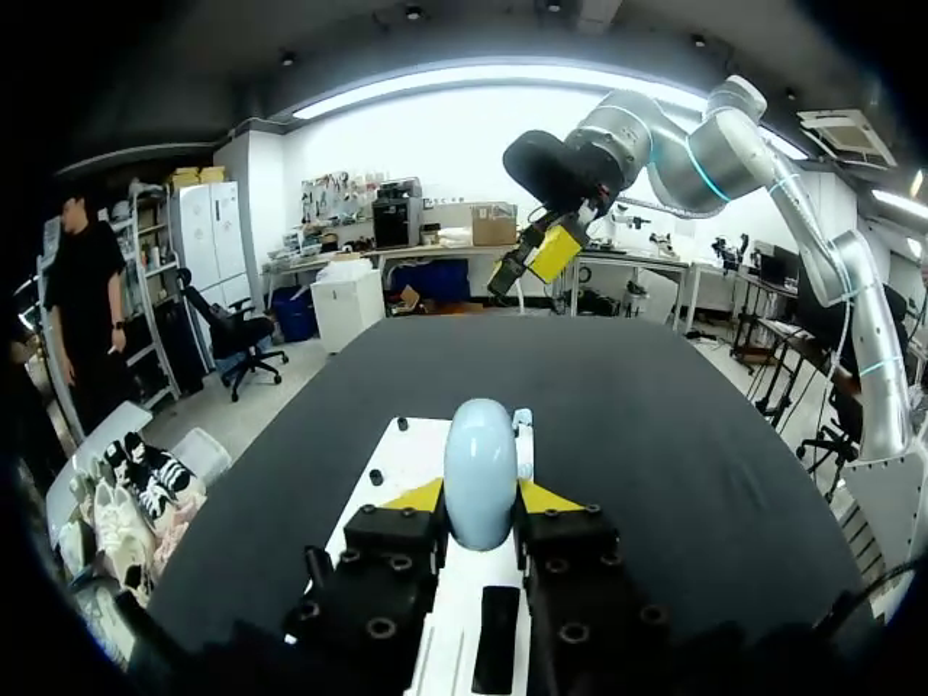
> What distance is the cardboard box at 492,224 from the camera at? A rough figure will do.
87 inches.
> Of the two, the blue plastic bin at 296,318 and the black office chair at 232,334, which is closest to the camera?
The black office chair.
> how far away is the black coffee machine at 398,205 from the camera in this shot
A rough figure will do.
92 inches.
